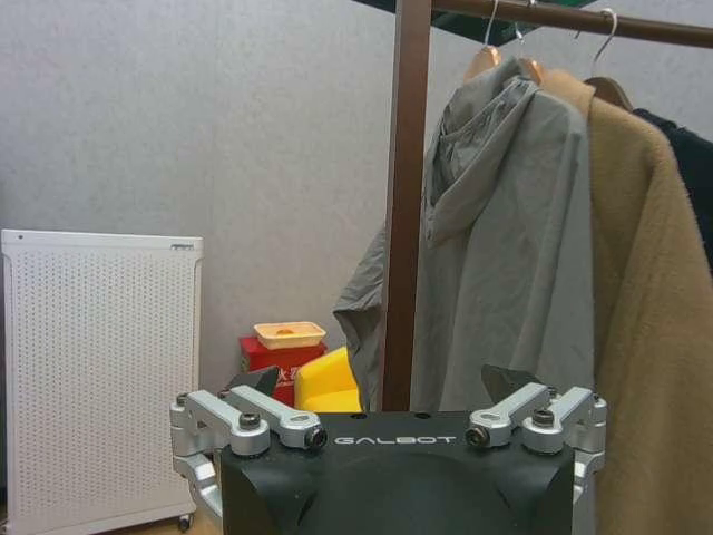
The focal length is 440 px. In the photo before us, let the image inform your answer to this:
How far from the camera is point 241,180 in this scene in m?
1.857

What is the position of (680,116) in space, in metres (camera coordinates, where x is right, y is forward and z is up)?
(1.052, 1.424, 0.516)

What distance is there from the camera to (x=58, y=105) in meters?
1.537

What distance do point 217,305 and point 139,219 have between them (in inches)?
17.94

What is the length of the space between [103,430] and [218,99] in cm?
128.3

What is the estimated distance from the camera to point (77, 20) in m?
1.530

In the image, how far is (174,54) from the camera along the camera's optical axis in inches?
66.11

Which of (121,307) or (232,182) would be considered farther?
(232,182)

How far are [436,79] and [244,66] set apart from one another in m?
0.879

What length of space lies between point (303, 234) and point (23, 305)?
1.130m

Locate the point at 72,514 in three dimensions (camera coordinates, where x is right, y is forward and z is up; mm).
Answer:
(-791, 1201, -665)

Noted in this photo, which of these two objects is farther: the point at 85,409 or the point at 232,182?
the point at 232,182

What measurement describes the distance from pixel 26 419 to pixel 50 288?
0.350 m

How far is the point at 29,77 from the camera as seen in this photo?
1489 mm

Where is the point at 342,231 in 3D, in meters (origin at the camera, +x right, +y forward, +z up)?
(-0.078, 2.096, 0.202)

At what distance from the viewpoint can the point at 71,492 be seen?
1.195 metres

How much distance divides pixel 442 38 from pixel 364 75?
0.422 metres

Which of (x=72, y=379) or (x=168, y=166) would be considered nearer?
(x=72, y=379)

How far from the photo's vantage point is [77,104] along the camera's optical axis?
1562mm

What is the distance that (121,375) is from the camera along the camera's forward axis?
4.025ft

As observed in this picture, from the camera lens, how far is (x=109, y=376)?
3.976ft
